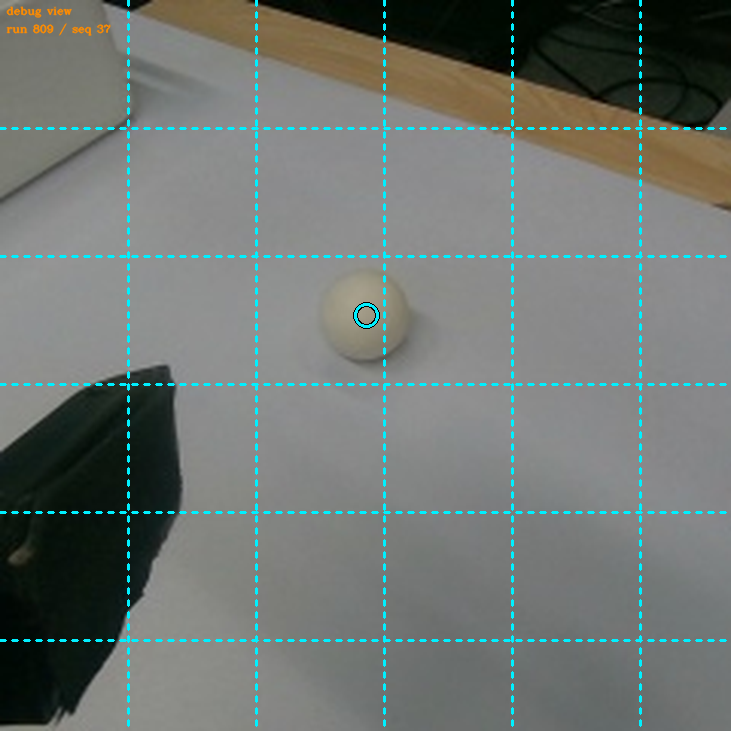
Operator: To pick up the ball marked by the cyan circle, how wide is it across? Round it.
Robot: 0.04 metres
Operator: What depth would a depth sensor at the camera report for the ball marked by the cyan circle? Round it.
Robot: 0.28 metres
